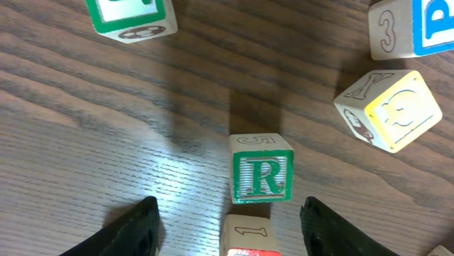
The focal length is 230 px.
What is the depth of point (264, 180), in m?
0.112
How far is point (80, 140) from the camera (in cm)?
13.3
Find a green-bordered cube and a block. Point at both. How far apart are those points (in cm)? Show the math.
Green-bordered cube: at (262, 152), depth ≈ 10.8 cm
Block: at (386, 106), depth ≈ 10.7 cm
Offset in the image plane ≈ 6.2 cm
Depth offset = 10.8 − 10.7 = 0.1 cm
Distance = √(offset in the image plane² + depth offset²) = √(6.2² + 0.1²) = 6.2 cm
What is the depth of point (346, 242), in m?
0.062
